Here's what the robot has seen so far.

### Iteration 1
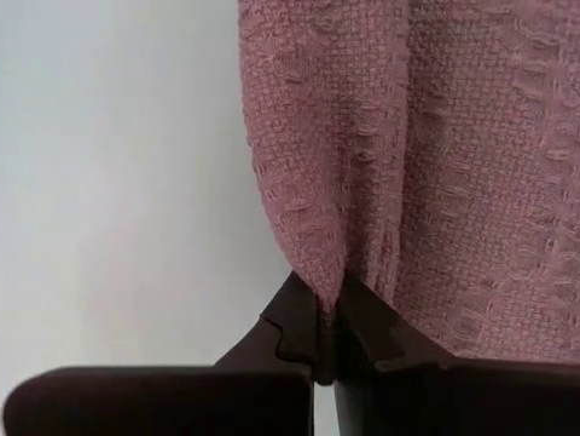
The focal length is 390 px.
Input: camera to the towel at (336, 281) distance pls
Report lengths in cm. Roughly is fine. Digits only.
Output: 10
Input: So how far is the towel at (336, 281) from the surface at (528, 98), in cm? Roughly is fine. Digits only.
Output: 8
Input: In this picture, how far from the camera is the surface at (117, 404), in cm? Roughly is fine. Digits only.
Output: 3
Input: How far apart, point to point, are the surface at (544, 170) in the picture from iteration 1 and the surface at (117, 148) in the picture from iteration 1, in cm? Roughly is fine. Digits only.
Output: 17

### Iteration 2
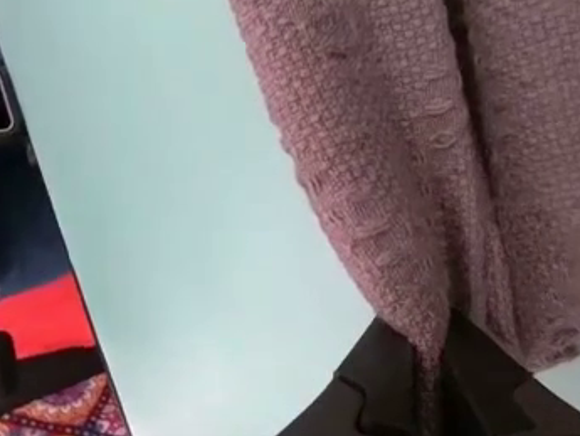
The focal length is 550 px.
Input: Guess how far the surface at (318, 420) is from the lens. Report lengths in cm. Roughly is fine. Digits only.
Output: 6
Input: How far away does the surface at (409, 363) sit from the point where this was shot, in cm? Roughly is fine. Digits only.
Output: 8
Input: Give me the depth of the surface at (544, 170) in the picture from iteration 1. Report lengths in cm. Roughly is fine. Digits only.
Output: 12
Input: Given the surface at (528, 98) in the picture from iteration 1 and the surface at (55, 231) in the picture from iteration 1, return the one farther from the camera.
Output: surface at (55, 231) in the picture from iteration 1
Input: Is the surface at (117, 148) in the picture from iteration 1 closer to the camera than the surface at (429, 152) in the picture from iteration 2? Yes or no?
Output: No.
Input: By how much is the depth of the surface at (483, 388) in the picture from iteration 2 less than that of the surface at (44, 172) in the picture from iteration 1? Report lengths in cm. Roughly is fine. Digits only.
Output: 12
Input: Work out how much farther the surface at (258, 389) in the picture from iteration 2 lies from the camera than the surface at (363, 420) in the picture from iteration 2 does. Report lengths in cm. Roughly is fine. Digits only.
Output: 20
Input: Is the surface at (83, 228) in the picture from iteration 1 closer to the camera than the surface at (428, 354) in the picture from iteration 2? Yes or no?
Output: No.
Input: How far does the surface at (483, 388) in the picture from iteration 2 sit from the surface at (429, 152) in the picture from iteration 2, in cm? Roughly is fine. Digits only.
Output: 5
